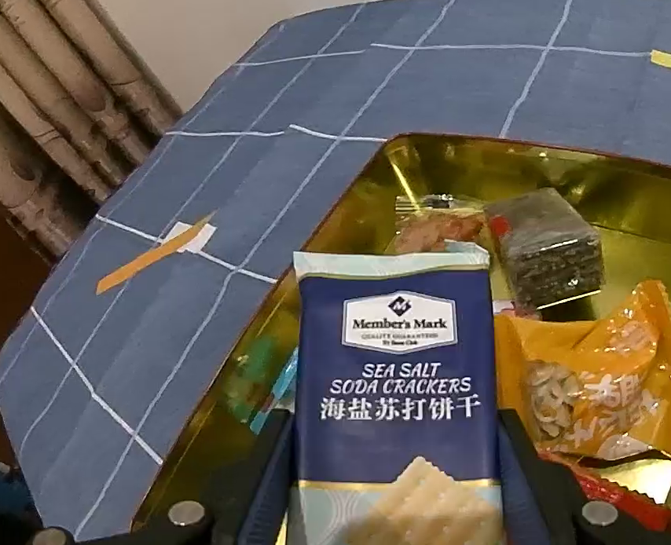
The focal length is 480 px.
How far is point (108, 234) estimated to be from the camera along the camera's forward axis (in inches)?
17.79

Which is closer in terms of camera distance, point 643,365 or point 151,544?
point 151,544

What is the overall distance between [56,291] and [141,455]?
0.27 meters

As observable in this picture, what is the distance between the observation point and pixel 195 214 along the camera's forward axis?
38.6 centimetres

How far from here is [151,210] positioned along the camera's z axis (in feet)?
1.42

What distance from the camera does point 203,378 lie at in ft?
0.89

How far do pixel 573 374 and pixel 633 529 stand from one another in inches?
3.25

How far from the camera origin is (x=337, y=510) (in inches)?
3.99

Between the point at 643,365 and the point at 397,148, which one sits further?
the point at 397,148

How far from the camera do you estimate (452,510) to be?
3.83 inches

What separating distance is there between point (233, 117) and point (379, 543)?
1.477 feet

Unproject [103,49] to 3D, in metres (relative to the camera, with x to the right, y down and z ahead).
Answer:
(-0.508, -0.476, 0.871)

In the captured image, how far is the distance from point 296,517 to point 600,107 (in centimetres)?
28.3

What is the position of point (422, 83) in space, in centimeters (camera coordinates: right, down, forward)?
(6.5, -14.9, 35.5)

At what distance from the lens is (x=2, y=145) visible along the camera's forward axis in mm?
791

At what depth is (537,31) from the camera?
13.19 inches

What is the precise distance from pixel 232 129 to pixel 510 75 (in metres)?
0.27

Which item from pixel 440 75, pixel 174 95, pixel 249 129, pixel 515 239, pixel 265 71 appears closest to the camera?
pixel 515 239

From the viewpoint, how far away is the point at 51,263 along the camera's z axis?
0.94 metres

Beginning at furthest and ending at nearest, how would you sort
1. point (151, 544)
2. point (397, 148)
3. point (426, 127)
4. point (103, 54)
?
point (103, 54)
point (426, 127)
point (397, 148)
point (151, 544)

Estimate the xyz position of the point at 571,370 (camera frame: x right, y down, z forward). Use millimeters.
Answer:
(76, 32, 141)

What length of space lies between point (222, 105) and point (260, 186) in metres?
0.20

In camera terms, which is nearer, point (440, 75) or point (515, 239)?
point (515, 239)
